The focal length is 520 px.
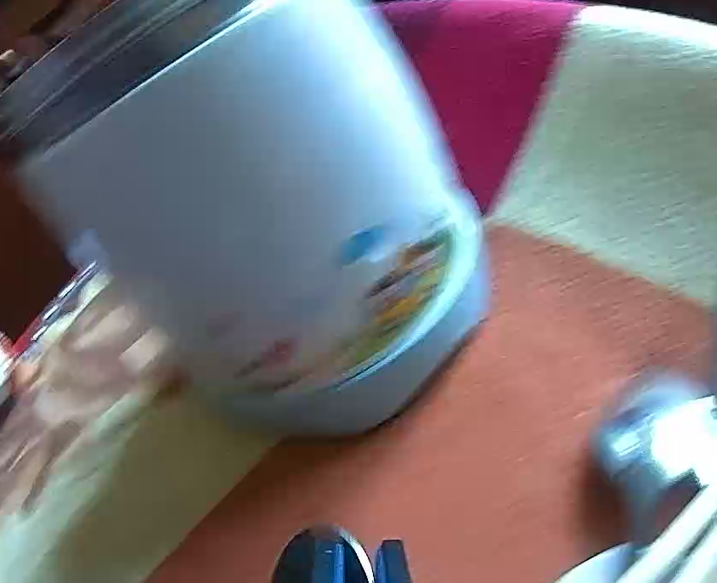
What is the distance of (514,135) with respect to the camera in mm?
184

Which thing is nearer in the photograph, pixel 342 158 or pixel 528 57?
pixel 342 158

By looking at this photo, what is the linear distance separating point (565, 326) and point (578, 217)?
41 millimetres

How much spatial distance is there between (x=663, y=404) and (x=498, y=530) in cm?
5.5

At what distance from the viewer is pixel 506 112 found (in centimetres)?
18.7

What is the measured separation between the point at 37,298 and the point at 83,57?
716 mm

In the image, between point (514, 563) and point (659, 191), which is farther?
point (659, 191)

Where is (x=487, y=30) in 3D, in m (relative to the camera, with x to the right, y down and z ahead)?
(0.053, -0.113, 0.198)

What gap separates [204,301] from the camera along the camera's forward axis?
4.44 inches

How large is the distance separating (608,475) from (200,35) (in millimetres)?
126

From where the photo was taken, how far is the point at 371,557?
12.1 cm

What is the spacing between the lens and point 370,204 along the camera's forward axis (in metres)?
0.11

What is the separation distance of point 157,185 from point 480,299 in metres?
0.10

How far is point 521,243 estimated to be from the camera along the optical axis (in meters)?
0.17

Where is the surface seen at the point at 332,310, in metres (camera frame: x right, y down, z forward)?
(-0.006, 0.004, 0.120)

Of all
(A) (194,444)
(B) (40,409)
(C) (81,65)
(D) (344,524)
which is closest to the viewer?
(C) (81,65)

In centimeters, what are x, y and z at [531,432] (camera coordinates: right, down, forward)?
(4.6, 3.5, 12.9)

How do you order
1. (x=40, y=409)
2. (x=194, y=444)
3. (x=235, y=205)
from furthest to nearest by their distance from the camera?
(x=40, y=409) > (x=194, y=444) > (x=235, y=205)

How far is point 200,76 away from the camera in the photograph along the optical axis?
8.5 cm

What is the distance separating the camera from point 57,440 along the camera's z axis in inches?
8.11

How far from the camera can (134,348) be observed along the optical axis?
22.7 cm

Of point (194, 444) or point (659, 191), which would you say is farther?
point (194, 444)

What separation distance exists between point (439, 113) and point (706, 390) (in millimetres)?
146
